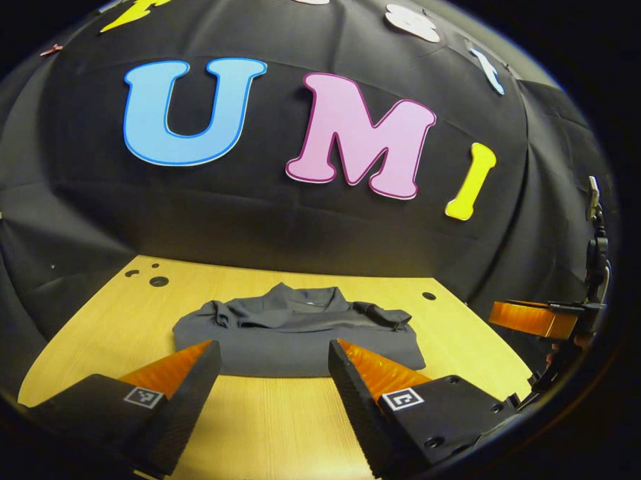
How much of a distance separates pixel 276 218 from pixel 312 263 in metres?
0.193

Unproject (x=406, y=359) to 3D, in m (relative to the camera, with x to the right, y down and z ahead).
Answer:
(0.188, 0.267, 0.382)

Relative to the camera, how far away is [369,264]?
700 mm

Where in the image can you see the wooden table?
[263,423]

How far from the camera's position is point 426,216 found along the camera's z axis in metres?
0.633

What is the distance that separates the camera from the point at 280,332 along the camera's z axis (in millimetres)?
403

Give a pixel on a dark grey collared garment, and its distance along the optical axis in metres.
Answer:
(295, 334), 0.398 metres

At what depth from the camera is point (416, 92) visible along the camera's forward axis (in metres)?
0.440

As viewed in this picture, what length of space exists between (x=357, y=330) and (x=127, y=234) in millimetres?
683

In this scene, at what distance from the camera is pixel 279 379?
0.310 m

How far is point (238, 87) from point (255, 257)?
0.504 metres

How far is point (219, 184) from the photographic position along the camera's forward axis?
472mm

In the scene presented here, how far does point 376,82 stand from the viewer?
41.6 cm

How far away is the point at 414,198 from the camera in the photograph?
591mm

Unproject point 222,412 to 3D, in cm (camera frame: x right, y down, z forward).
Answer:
(-12.3, 28.8, 21.6)

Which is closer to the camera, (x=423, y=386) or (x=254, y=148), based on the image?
(x=423, y=386)

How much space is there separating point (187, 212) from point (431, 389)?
590 millimetres

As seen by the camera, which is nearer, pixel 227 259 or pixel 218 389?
pixel 218 389

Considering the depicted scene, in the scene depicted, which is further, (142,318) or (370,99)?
(370,99)
